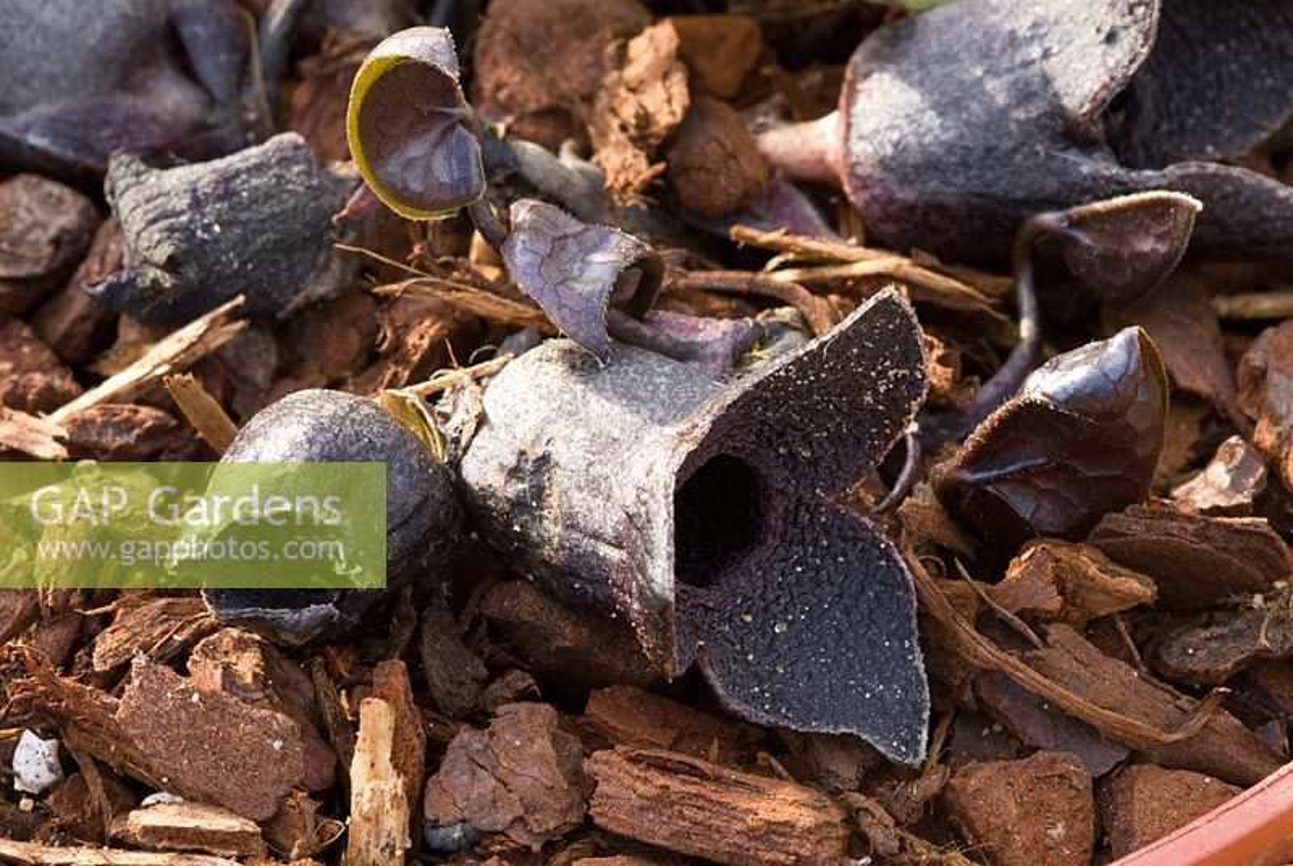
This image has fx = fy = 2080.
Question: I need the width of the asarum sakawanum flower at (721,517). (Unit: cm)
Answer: 3.4 cm

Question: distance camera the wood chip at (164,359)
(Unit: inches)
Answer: 7.4 in

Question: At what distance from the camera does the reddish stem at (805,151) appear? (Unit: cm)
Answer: 20.2 cm

